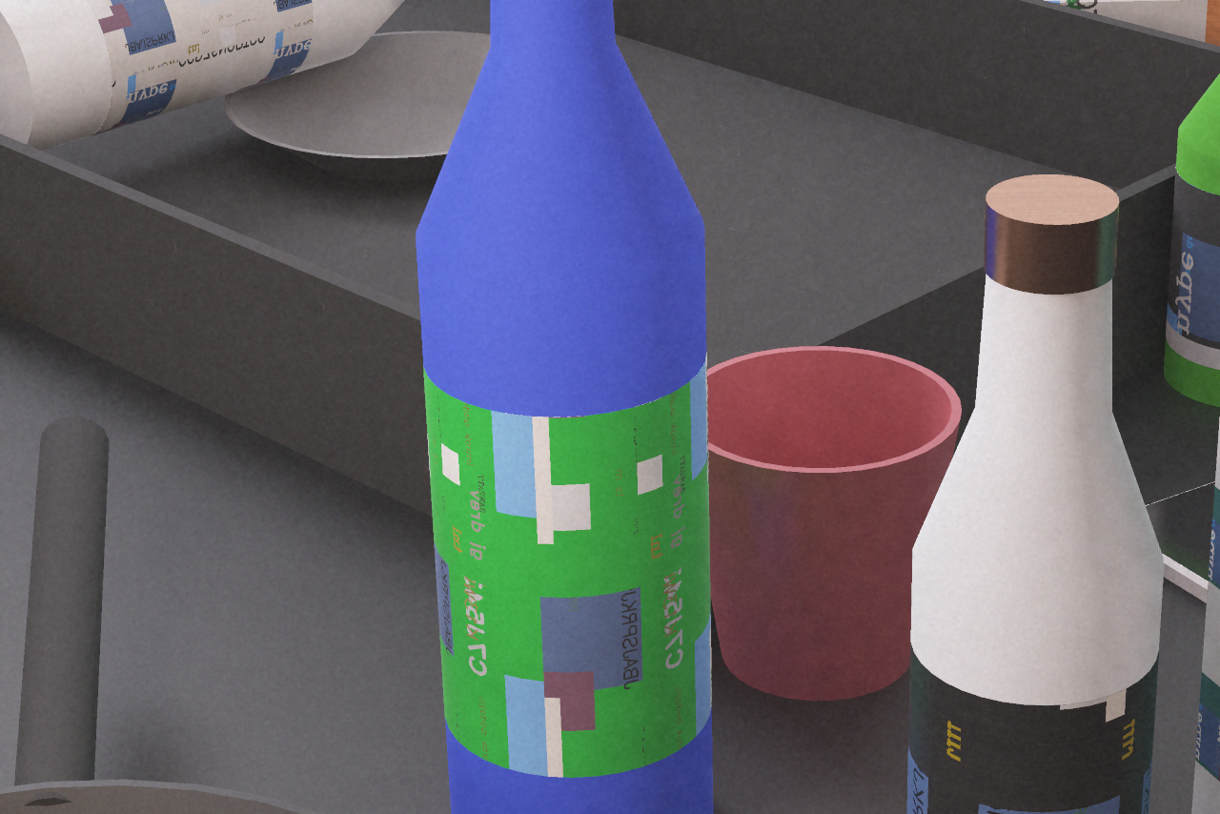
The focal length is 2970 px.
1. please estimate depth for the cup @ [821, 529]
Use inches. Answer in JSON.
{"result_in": 34.7}
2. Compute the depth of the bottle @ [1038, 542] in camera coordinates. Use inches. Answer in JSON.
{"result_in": 27.0}
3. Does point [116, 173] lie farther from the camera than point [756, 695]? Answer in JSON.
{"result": true}
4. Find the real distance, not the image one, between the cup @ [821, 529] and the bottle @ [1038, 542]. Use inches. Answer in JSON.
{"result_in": 7.8}
